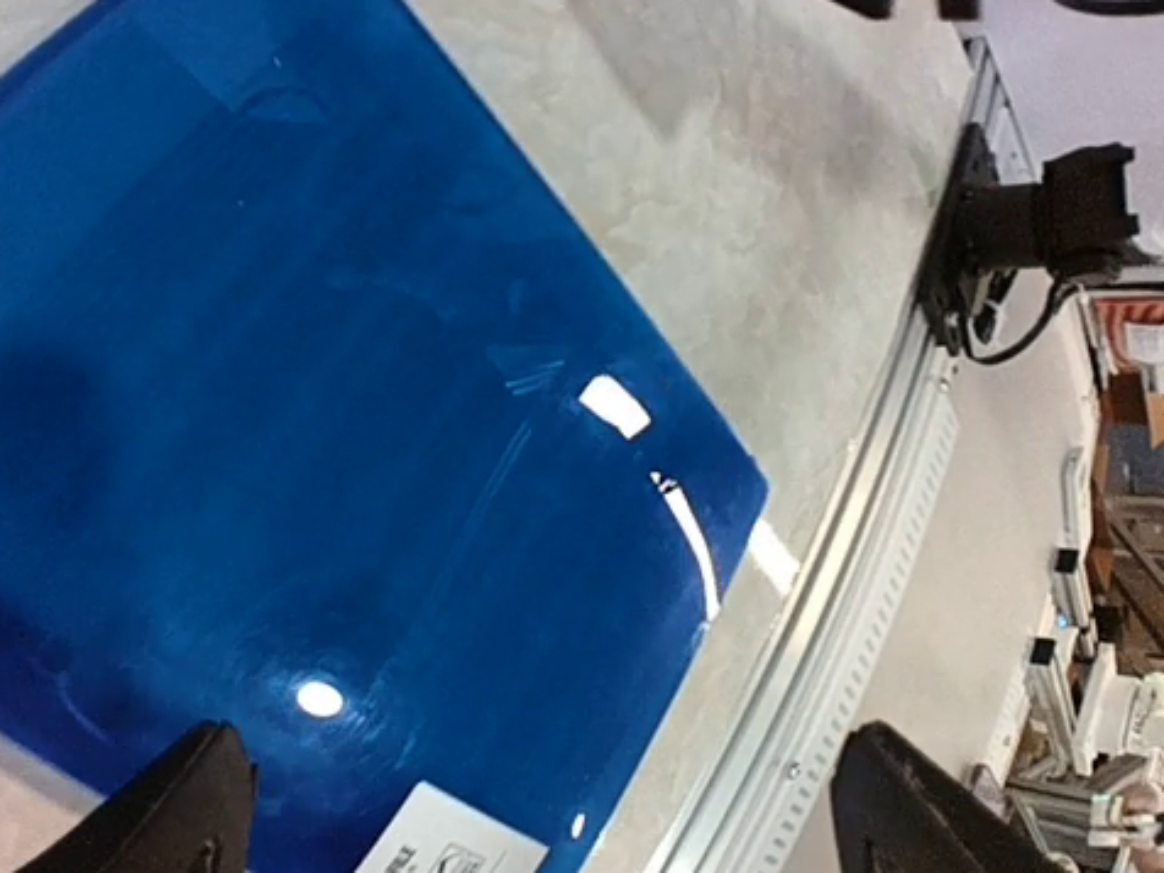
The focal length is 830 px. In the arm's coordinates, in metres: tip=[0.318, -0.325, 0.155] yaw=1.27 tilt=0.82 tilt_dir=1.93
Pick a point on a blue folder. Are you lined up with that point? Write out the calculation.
Blue folder: pixel (216, 392)
Going straight down, the gripper lands at: (183, 552)
Error right in the image ~ 0.011 m
Error up in the image ~ 0.043 m
Image right, in the arm's axes = (cos(yaw), sin(yaw)) = (cos(1.27), sin(1.27)) = (0.296, 0.955)
Image up, in the arm's axes = (-sin(yaw), cos(yaw)) = (-0.955, 0.296)
Move = error right * image right + error up * image up = 0.011 * (0.296, 0.955) + 0.043 * (-0.955, 0.296) = (-0.038, 0.023) m
Goal = tip + move = (0.318, -0.325) + (-0.038, 0.023) = (0.280, -0.302) m
Distance to move = sqrt((-0.038)**2 + 0.023**2) = 0.044 m
Lined up (within 0.02 m)? 0.044 >= 0.02, so no
